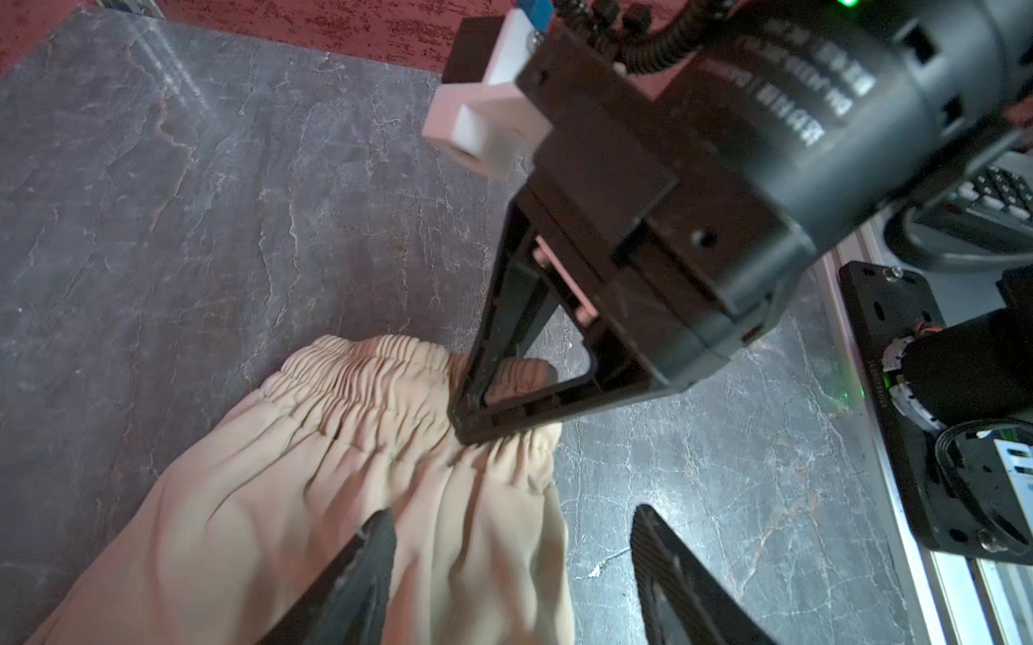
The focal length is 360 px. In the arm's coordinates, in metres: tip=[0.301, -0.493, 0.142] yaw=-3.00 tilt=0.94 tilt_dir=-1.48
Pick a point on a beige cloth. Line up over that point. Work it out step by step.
Beige cloth: pixel (335, 444)
Where the gripper would land: (503, 528)
Offset right in the picture: about -0.067 m
Offset up in the picture: about 0.028 m
Picture right, in the arm's axes = (cos(yaw), sin(yaw)) = (cos(-3.00), sin(-3.00)) = (-0.990, -0.141)
Picture up, in the arm's axes = (-sin(yaw), cos(yaw)) = (0.141, -0.990)
Move = offset right * picture right + offset up * picture up = -0.067 * (-0.990, -0.141) + 0.028 * (0.141, -0.990) = (0.070, -0.018) m
New position = tip + move = (0.301, -0.493) + (0.070, -0.018) = (0.371, -0.511) m
Distance to move = sqrt(0.070^2 + (-0.018)^2) = 0.072 m
Lined up already (within 0.02 m)? 0.072 >= 0.02, so no
